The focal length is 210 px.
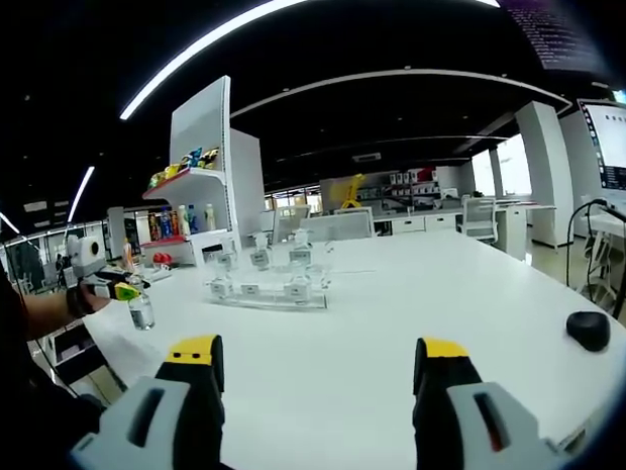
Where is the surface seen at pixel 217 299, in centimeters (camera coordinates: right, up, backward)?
(-24.9, -16.7, -49.7)

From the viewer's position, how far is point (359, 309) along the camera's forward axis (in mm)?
384

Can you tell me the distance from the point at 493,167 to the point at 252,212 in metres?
6.18

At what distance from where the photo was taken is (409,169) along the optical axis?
565.2cm

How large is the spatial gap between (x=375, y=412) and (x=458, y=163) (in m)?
6.93

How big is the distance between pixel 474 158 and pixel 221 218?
266.42 inches

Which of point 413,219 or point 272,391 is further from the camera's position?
point 413,219

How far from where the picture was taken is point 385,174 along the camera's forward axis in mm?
5900

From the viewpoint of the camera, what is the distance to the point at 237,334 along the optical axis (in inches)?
13.38

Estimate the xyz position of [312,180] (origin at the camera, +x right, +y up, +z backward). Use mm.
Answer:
(-17, 1511, -5780)

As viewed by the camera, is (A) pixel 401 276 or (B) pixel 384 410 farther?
(A) pixel 401 276

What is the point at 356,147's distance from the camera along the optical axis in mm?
5096

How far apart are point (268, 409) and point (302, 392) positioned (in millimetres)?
45

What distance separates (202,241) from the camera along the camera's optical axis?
3.519ft

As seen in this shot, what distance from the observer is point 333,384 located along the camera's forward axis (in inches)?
7.89

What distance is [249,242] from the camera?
10.592 feet

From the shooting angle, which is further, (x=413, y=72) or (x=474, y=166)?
(x=474, y=166)

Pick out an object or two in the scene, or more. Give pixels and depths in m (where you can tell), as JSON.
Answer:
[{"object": "bottle", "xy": [140, 310]}, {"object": "black mouse", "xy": [589, 330]}, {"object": "rack", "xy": [270, 286], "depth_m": 0.448}]
